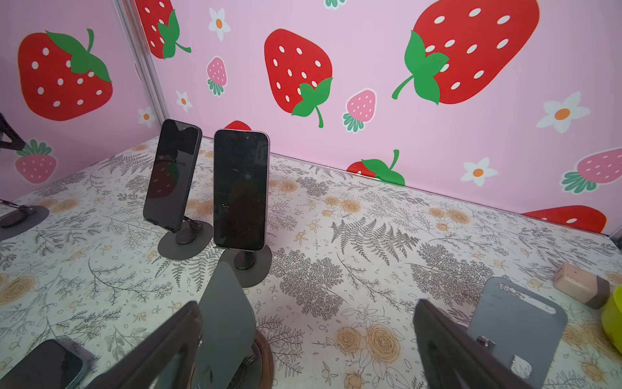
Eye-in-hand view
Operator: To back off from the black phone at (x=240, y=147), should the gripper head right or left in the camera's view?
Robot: right
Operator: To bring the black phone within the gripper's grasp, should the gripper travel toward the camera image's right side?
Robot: no
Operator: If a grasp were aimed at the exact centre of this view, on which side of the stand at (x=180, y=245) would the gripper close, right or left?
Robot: right
